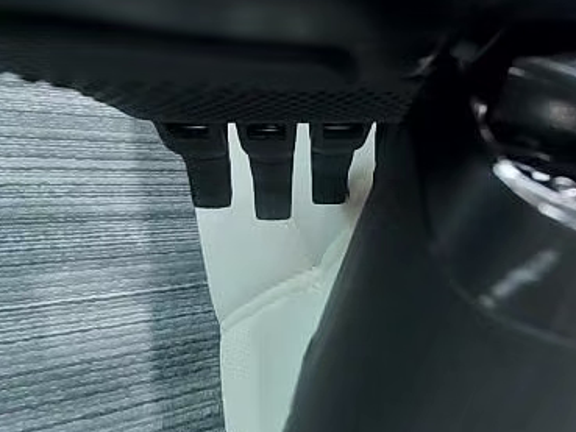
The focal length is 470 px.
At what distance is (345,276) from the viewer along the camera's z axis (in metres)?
0.09

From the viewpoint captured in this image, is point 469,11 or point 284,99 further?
point 284,99

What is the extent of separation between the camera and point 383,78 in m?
0.07

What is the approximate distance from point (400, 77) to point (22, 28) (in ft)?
0.17

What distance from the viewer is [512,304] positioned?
61 millimetres

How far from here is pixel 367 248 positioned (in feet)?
0.26

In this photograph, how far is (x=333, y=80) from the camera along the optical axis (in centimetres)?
7.1

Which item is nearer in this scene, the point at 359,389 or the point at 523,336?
the point at 523,336

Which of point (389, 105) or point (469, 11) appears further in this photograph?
point (389, 105)

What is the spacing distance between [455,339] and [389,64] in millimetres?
40

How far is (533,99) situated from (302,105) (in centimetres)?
3.7

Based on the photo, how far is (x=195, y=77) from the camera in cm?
6.7

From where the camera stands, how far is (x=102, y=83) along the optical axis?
69 mm

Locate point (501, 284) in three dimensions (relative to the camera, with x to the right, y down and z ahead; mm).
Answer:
(28, 9, 60)

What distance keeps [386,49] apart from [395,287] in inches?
1.41

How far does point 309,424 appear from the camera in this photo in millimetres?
97

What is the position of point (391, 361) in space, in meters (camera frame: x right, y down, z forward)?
(0.017, 0.023, 0.077)

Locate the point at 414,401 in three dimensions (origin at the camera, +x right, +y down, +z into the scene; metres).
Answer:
(0.020, 0.029, 0.076)

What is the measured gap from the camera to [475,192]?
2.38 inches
